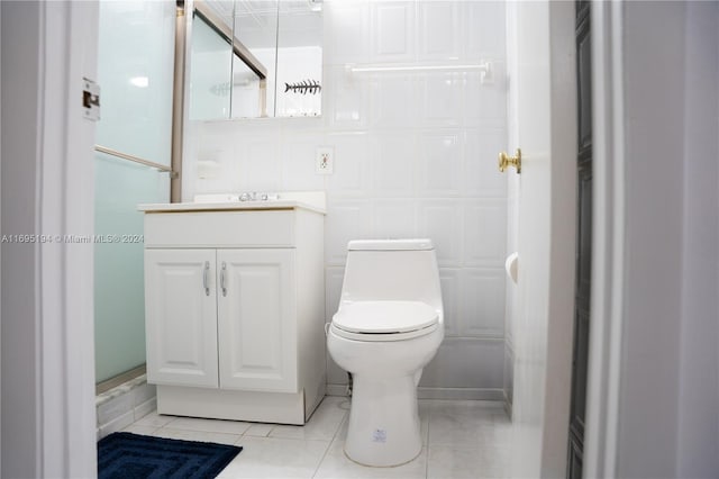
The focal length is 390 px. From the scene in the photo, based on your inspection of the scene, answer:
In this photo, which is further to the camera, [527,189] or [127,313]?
[127,313]

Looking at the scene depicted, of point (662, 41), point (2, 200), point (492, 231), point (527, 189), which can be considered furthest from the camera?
point (492, 231)

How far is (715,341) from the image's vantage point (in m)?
0.39

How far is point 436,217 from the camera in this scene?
185 centimetres

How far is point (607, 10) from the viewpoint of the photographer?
433 millimetres

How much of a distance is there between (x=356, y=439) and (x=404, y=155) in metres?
1.23

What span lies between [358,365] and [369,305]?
0.35 m

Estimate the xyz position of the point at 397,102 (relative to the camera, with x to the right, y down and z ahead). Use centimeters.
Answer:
(18, -66, 188)

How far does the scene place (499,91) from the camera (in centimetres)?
182

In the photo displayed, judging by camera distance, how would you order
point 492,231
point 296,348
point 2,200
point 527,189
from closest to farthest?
point 2,200 < point 527,189 < point 296,348 < point 492,231

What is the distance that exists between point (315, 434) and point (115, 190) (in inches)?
51.5

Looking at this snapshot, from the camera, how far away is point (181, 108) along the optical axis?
2027 millimetres

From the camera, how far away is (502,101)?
1.81 metres

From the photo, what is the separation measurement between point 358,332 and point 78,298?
818 millimetres

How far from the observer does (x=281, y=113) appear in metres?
1.95

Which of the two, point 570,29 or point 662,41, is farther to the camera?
point 570,29

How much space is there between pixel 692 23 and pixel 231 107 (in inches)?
76.6

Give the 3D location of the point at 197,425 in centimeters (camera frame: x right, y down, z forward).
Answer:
(-65, 75, 157)

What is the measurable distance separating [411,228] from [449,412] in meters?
0.83

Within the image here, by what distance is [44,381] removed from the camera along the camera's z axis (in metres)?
0.47

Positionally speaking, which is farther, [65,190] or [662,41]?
[65,190]

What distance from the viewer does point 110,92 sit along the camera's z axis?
5.32ft

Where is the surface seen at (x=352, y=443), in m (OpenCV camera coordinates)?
(-0.02, 0.69, 1.32)
